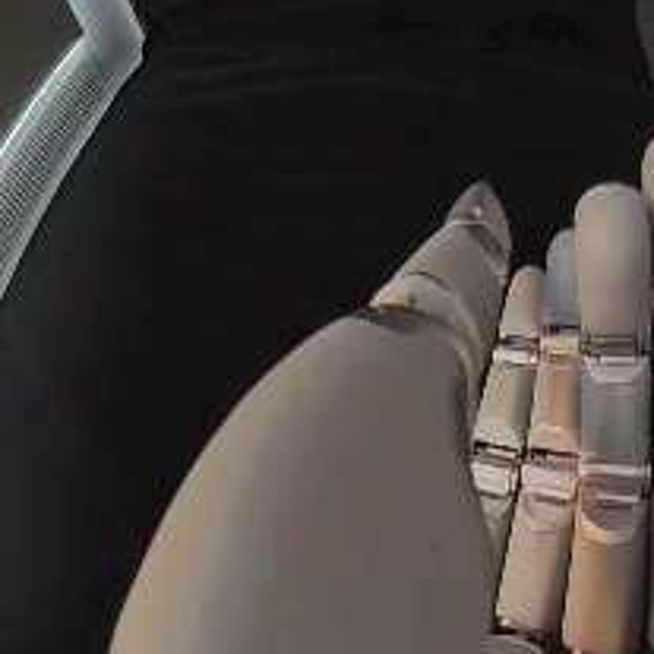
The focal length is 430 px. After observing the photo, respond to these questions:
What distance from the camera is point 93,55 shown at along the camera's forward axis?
1.500 m

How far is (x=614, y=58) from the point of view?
0.791 meters

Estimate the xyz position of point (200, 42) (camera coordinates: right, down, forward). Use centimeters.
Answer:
(-46.4, -79.2, 137.9)

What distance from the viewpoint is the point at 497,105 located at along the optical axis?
831mm

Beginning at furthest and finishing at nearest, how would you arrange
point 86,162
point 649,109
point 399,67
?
point 86,162
point 399,67
point 649,109

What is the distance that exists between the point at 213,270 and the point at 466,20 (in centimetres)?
80.0

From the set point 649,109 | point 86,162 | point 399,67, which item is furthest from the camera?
point 86,162

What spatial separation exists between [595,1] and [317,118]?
0.770m

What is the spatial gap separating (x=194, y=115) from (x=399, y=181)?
699 millimetres

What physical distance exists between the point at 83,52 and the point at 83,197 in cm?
61.6

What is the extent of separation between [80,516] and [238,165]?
0.723 metres

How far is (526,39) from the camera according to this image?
887mm

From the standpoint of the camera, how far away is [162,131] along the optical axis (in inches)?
48.42

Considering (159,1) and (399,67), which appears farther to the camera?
(159,1)

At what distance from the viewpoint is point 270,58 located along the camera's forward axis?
3.853ft

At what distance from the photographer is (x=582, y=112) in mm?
758

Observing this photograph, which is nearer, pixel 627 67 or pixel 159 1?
pixel 627 67

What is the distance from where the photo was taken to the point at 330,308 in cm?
76.5

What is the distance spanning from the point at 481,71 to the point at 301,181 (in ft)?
1.511

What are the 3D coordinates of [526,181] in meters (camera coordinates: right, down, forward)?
(0.367, -0.229, 0.734)

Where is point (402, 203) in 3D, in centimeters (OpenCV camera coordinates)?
(14.1, -19.2, 80.5)

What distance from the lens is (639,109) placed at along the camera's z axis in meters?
0.718
